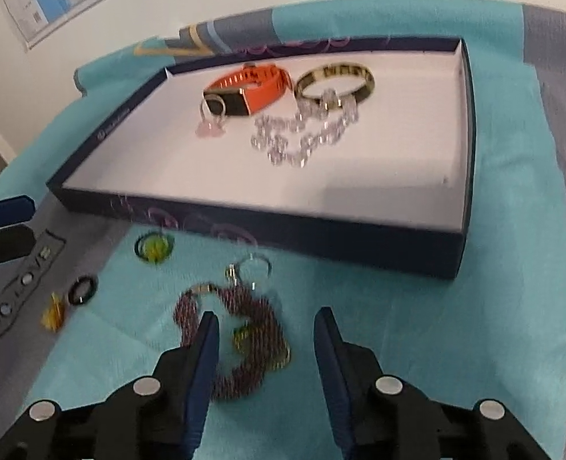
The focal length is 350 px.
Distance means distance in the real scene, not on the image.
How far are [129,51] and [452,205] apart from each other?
498 millimetres

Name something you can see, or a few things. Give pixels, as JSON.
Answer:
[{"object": "thin silver ring", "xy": [253, 266]}, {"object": "dark red beaded bracelet", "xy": [268, 334]}]

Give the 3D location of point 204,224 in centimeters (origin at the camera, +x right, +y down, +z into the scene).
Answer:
(-4.0, -0.3, 17.7)

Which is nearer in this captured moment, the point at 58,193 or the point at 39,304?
the point at 39,304

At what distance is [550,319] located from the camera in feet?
0.350

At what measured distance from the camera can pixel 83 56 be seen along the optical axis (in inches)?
20.44

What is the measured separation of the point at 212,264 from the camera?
6.96 inches

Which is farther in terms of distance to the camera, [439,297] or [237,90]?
[237,90]

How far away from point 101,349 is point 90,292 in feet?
0.150

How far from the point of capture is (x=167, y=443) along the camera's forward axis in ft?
0.192

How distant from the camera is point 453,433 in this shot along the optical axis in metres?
0.064

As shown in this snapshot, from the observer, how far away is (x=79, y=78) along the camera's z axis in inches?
20.63

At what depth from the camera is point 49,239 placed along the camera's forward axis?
0.245 meters

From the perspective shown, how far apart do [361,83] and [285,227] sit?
159 millimetres

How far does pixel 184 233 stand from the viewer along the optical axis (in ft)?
0.650

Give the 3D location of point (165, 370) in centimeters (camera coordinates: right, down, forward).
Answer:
(-3.1, 3.7, 8.3)

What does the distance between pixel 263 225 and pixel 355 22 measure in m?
0.256

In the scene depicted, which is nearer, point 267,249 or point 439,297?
point 439,297
